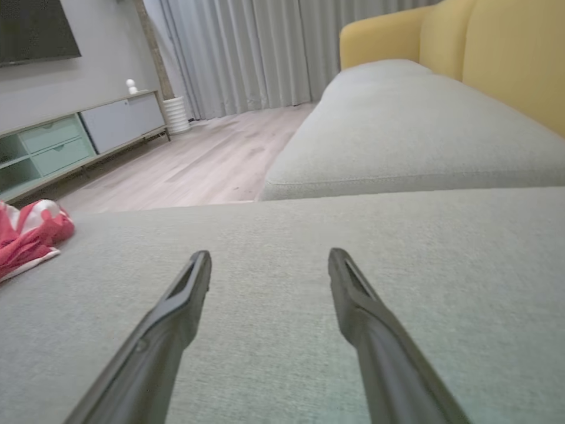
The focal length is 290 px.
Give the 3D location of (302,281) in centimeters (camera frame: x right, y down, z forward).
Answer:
(1.5, 5.3, 21.8)

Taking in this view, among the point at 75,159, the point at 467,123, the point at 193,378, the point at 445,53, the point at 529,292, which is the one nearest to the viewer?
the point at 193,378

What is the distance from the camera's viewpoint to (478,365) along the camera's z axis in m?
0.144

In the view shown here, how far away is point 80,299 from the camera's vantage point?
24.5cm

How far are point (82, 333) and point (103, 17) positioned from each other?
3.455 metres

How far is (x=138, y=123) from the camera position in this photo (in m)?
2.555

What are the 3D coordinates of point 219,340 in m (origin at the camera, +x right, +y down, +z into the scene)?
(-0.041, 0.084, 0.181)

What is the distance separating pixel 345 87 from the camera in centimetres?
131.5

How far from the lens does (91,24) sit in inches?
100.18

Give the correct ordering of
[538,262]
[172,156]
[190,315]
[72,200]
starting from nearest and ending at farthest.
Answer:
[190,315]
[538,262]
[72,200]
[172,156]

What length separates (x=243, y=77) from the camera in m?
3.590

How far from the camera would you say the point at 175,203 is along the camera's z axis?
4.754 feet

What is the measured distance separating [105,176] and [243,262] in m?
2.383

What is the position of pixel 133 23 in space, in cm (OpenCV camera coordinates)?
(-155.2, -196.2, 302.0)

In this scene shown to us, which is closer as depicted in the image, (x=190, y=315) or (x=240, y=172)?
(x=190, y=315)

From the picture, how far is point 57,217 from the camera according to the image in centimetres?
37.3

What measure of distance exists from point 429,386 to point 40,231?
16.95 inches

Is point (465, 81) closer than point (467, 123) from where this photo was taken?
No

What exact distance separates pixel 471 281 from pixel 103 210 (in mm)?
1766

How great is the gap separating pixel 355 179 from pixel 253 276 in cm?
33.0

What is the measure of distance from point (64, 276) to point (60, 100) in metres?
2.662

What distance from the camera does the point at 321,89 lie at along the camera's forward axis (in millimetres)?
3438

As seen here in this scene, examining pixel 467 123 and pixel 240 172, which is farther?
pixel 240 172
